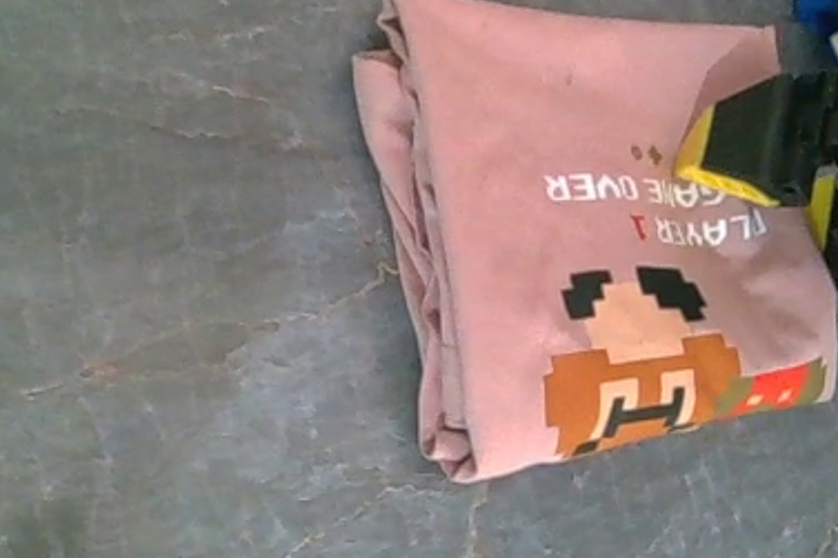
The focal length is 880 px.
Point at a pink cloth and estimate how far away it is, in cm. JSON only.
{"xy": [603, 305], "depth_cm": 37.8}
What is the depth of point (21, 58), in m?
0.328
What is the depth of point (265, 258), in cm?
35.2
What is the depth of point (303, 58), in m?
0.389
